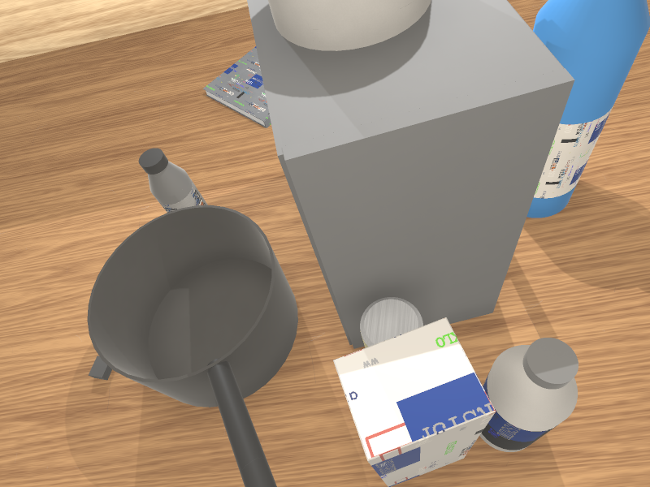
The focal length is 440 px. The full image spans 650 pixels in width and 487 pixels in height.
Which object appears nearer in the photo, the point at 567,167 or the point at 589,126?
the point at 589,126

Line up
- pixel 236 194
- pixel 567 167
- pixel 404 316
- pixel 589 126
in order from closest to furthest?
1. pixel 404 316
2. pixel 589 126
3. pixel 567 167
4. pixel 236 194

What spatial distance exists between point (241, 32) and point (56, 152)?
16.51 inches

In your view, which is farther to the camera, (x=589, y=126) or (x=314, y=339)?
(x=314, y=339)

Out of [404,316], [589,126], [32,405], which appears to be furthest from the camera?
[32,405]

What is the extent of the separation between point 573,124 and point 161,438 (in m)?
0.534

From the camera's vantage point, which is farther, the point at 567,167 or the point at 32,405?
the point at 32,405

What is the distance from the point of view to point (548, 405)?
0.300 metres

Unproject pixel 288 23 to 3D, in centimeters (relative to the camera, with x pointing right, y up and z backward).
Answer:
(-2.4, 14.4, -28.9)

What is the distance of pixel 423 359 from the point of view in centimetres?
27.1

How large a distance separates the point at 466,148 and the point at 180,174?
0.384 metres

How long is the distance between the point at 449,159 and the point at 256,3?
0.195 metres

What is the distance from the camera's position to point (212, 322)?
1.799 feet

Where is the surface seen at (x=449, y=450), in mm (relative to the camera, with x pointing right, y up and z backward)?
(93, -154, -331)

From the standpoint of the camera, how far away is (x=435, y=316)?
1.550 feet

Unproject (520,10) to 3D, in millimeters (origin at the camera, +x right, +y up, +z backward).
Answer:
(340, 406, -772)

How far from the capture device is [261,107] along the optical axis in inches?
28.84

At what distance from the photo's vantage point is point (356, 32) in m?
0.276

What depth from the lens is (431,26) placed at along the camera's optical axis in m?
0.284

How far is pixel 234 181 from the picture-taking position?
0.675 meters

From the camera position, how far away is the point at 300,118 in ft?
0.850

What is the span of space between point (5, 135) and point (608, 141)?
1024 millimetres

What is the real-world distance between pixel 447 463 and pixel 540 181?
31.5cm
